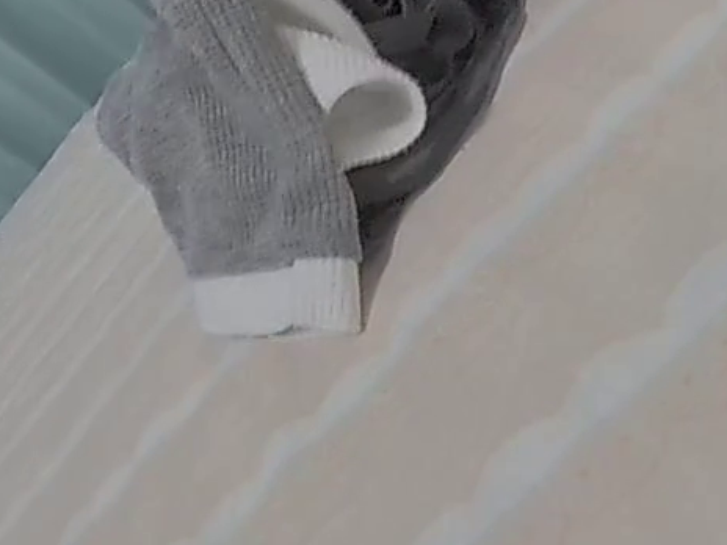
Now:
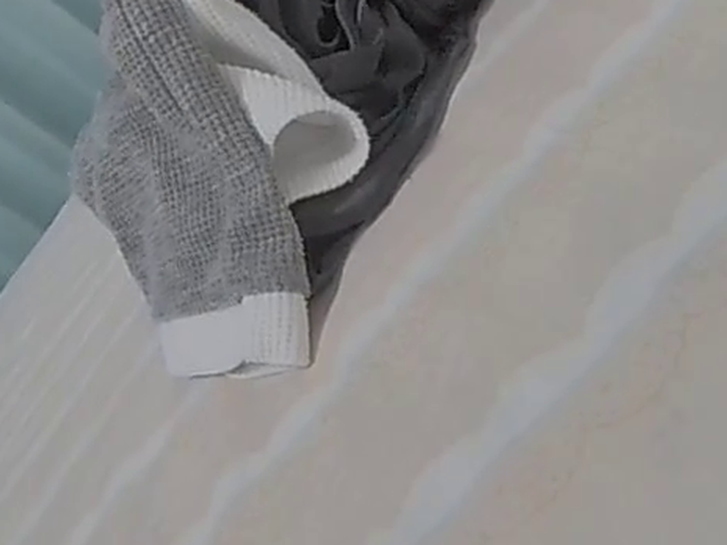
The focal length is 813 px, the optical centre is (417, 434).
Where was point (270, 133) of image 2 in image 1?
[328, 98]
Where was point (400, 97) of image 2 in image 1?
[451, 65]
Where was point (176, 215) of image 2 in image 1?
[223, 174]
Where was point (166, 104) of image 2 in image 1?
[223, 63]
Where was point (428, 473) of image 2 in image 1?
[504, 452]
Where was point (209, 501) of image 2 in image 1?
[257, 465]
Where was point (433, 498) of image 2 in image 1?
[510, 477]
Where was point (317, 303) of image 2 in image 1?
[369, 269]
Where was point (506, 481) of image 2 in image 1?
[589, 465]
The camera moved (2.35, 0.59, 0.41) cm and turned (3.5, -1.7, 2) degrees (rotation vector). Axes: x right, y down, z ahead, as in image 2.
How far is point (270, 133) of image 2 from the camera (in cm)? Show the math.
Match in image 1: (328, 98)
Lens distortion: too large to triangulate
Estimated depth ≈ 25.1 cm
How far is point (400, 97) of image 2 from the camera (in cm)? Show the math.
Match in image 1: (451, 65)
Lens distortion: too large to triangulate
Estimated depth ≈ 29.4 cm
